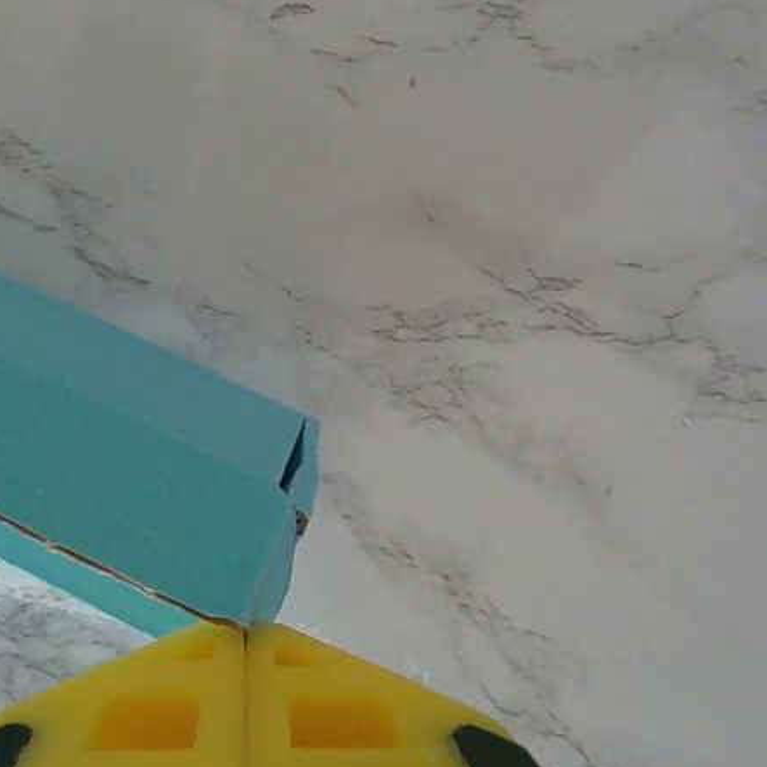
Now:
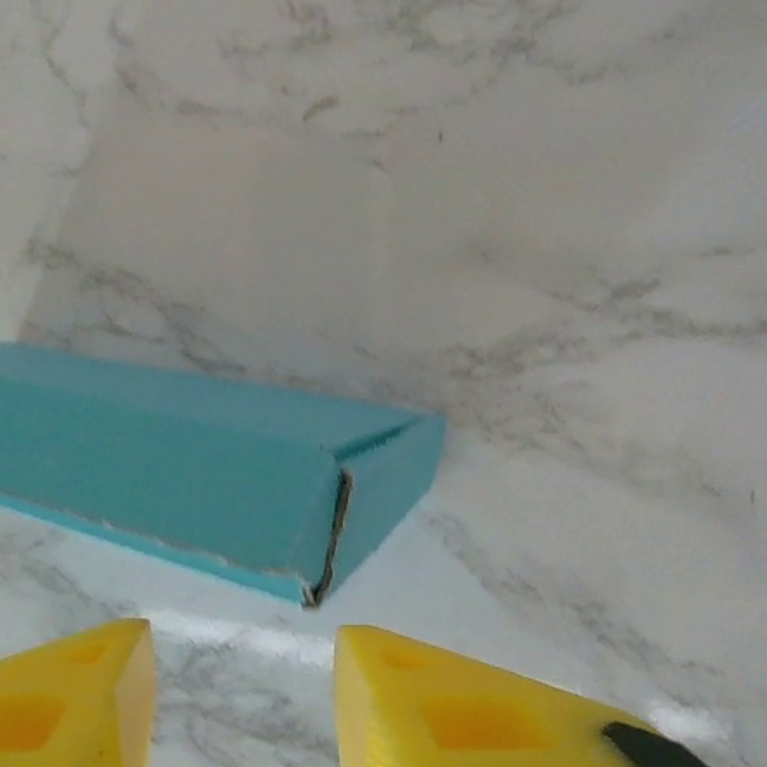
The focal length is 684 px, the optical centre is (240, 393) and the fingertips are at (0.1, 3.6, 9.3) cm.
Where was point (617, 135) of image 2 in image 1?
[574, 132]
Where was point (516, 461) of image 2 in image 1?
[418, 429]
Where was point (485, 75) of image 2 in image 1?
[468, 31]
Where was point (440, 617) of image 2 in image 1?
[315, 577]
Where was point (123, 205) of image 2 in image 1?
[28, 52]
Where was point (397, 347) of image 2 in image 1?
[324, 293]
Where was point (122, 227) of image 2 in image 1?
[20, 80]
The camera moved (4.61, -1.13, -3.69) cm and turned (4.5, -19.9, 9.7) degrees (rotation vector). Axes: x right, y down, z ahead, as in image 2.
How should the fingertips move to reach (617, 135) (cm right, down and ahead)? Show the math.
Match in image 1: (574, 132)
Lens distortion: small
With the camera's turn undone = (574, 132) rotated by (-4.5, 19.9, -9.7) degrees = (860, 45)
Shift in x = 860 - 617 = 243 px
Pixels from centre = 860 - 240 = 620 px
Depth = (focal length * move right - pixels from centre * move ahead) / shift = (684 * 4.61 - 620 * (-3.69)) / 243 = (3153.24 - (-2287.8)) / 243 = 5441.04 / 243 = 22.4 cm
Right of the camera: about 12.5 cm
Down from the camera: about -8.5 cm
From the fingertips = (right, down, depth) - fingertips = (12.5, -8.5, 22.4) - (0.1, 3.6, 9.3) = (12.4, -12.1, 13.1) cm
Between the fingers? no
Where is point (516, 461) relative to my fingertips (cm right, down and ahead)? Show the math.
Match in image 1: (418, 429)
Lens distortion: small
With the camera's turn undone = (418, 429) rotated by (-4.5, 19.9, -9.7) degrees = (721, 436)
Shift in x = 721 - 516 = 205 px
Pixels from centre = 721 - 240 = 481 px
Depth = (focal length * move right - pixels from centre * move ahead) / shift = (684 * 4.61 - 481 * (-3.69)) / 205 = (3153.24 - (-1774.89)) / 205 = 4928.13 / 205 = 24.0 cm
Right of the camera = (x - centre x) * depth / focal length = (516 - 240) * 24.0 / 684 = 9.7 cm
Down from the camera = (y - centre y) * depth / focal length = (461 - 393) * 24.0 / 684 = 2.4 cm
From the fingertips = (right, down, depth) - fingertips = (9.7, 2.4, 24.0) - (0.1, 3.6, 9.3) = (9.6, -1.2, 14.7) cm
Between the fingers? no
